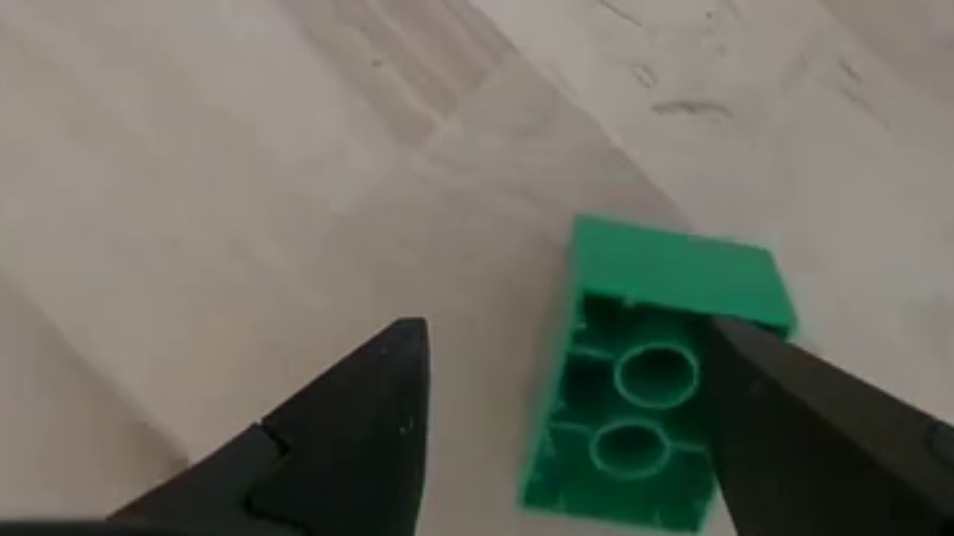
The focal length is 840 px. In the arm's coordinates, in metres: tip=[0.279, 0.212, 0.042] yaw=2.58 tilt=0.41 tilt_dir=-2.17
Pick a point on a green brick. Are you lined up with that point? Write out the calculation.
Green brick: pixel (645, 405)
Where the gripper would land: (540, 328)
Gap right in the picture ~ 0.017 m
Gap up in the picture ~ -0.012 m
Picture right, in the arm's axes = (cos(yaw), sin(yaw)) = (cos(2.58), sin(2.58)) = (-0.846, 0.533)
Picture up, in the arm's axes = (-sin(yaw), cos(yaw)) = (-0.533, -0.846)
Move = gap right * picture right + gap up * picture up = 0.017 * (-0.846, 0.533) + (-0.012) * (-0.533, -0.846) = (-0.008, 0.019) m
Target = tip + move = (0.279, 0.212) + (-0.008, 0.019) = (0.271, 0.231) m
Length of the move = sqrt((-0.008)**2 + 0.019**2) = 0.021 m
Lined up (within 0.02 m)? 0.021 >= 0.02, so no
